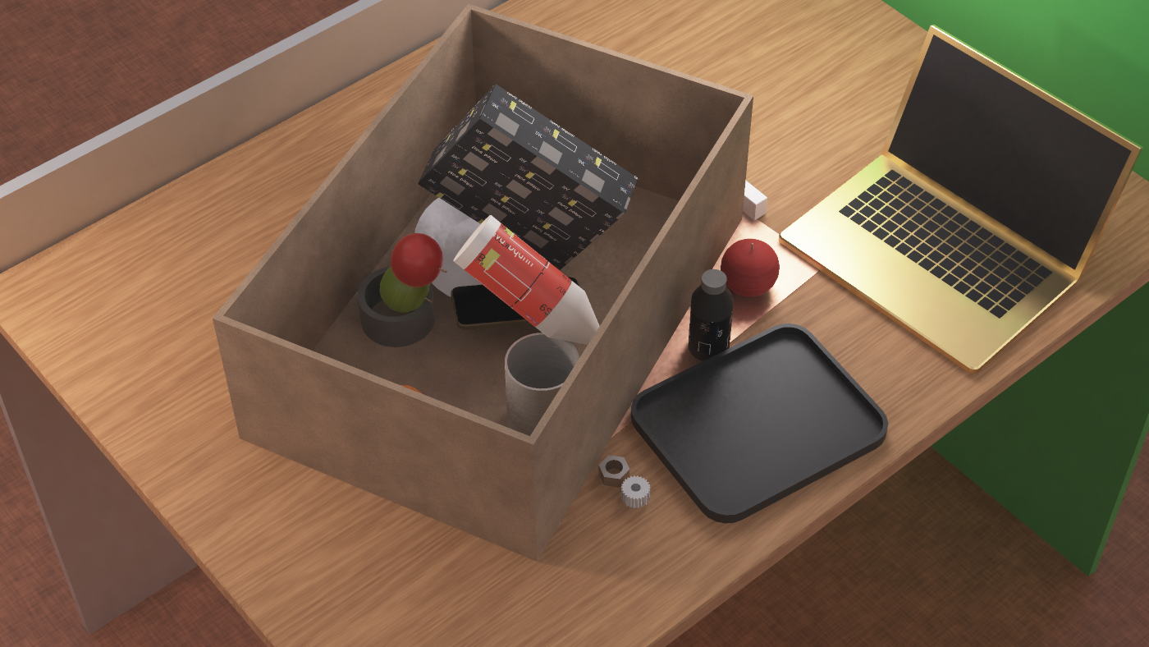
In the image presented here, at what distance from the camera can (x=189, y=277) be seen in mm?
2436

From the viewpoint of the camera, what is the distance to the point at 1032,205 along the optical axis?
7.955 ft

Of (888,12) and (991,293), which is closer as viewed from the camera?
(991,293)

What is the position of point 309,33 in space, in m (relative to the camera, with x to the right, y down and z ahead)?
(-0.361, -0.395, 2.574)

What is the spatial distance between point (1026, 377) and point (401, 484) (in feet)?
4.020

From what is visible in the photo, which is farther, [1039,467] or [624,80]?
[1039,467]

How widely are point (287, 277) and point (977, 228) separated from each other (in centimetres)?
90.3

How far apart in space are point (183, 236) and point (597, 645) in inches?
32.39

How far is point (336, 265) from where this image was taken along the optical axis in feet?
7.645

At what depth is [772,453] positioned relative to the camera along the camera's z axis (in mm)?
2243

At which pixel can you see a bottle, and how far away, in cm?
(711, 316), 227.5 cm

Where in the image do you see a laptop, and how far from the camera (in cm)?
[970,205], 248.9 cm

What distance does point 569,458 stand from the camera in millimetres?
2125

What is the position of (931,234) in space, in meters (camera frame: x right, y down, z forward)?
(0.466, -0.116, 2.464)

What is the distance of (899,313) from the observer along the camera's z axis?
2.375 metres

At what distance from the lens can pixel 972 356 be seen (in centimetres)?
232.9

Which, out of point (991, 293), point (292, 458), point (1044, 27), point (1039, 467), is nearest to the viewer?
point (292, 458)

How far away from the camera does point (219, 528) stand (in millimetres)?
2181

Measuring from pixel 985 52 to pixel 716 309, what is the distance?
680 millimetres
